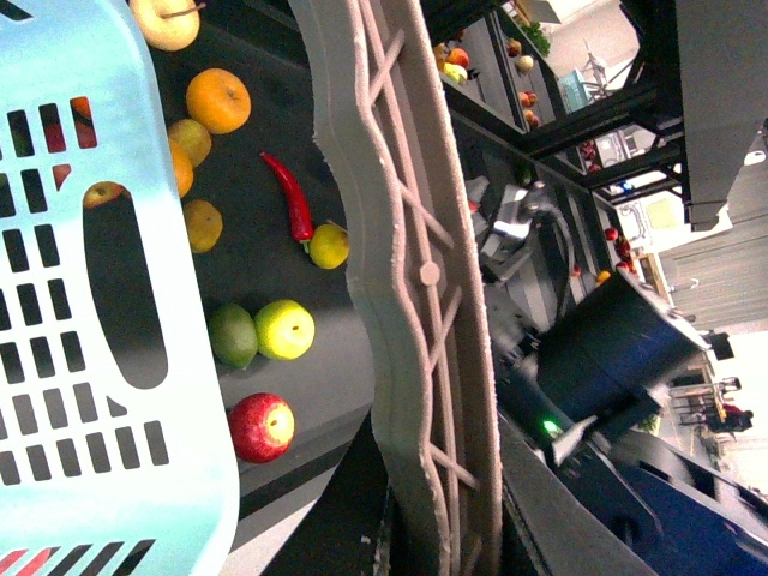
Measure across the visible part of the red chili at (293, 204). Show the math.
Physical span ≈ 13.0 cm
Edges: (275, 158), (308, 240)
Span in pixels = √((308 − 275)² + (240 − 158)²) = 88 px
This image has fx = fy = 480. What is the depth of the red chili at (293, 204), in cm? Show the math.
Depth = focal length × physical span / span in pixels = 480 × 13.0 / 88 = 70.9 cm
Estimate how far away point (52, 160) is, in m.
0.238
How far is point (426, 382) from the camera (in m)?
0.063
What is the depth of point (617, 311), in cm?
25.0
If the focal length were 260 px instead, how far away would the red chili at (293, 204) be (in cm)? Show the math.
Depth = focal length × physical span / span in pixels = 260 × 13.0 / 88 = 38.4 cm
